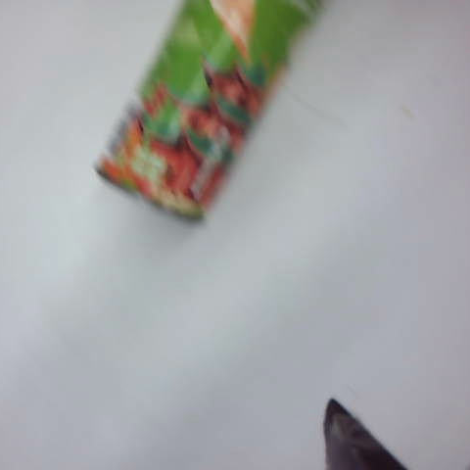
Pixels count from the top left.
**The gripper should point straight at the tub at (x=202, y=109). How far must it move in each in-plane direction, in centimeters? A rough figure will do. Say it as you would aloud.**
One centimetre to the right / three centimetres up.

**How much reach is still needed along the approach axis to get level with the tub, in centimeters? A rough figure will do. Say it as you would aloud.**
Fourteen centimetres.

